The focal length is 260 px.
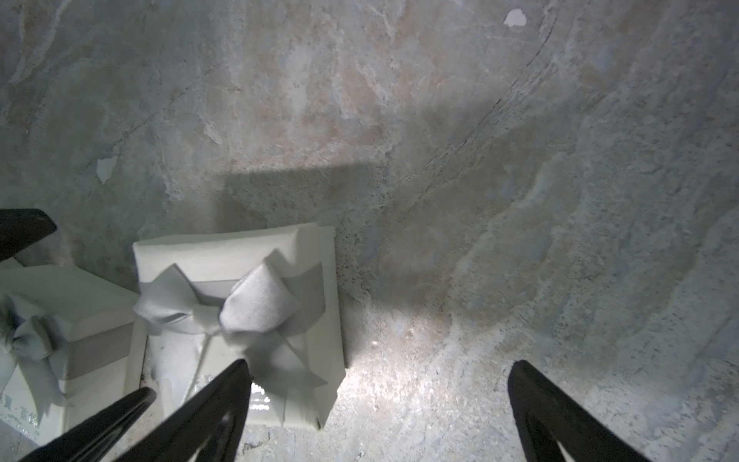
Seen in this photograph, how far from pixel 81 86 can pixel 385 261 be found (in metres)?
0.236

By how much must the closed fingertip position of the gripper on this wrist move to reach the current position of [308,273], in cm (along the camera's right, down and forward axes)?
(-2.7, -3.4, 0.9)

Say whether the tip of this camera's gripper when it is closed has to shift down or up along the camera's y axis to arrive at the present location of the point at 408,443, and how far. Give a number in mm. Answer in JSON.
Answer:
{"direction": "down", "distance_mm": 52}

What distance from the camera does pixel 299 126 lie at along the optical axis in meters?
0.142

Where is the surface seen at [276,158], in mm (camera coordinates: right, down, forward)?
(-56, -36, 146)

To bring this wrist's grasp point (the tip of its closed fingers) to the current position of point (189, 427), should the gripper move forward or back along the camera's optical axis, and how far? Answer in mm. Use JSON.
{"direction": "back", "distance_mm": 29}

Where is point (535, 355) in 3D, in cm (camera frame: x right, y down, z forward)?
(7.3, 5.4, 11.9)

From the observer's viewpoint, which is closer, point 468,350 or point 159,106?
point 468,350

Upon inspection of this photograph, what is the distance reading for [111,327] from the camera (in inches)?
5.71

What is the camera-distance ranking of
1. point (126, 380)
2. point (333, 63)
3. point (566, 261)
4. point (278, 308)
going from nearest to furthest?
point (278, 308)
point (566, 261)
point (333, 63)
point (126, 380)

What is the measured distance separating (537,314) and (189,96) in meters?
0.222

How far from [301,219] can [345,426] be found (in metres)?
0.107

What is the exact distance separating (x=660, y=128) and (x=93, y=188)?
1.044 feet

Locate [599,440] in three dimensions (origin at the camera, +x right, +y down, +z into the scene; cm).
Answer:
(5.3, 4.7, 6.2)

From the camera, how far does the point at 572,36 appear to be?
0.114 m

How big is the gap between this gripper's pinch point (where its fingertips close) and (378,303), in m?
0.042

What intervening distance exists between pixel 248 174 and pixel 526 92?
14.8 centimetres

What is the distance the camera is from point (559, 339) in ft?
0.384

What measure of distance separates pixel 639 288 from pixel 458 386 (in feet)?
0.289

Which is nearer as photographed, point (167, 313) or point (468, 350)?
point (167, 313)

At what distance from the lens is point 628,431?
0.112 meters

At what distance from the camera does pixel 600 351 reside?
114 millimetres

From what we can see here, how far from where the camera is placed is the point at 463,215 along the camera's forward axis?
12.5 cm

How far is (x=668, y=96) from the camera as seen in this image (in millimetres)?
106

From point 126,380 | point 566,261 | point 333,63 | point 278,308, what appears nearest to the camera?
point 278,308

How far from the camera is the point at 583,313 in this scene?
115mm

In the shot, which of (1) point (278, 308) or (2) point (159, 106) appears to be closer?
(1) point (278, 308)
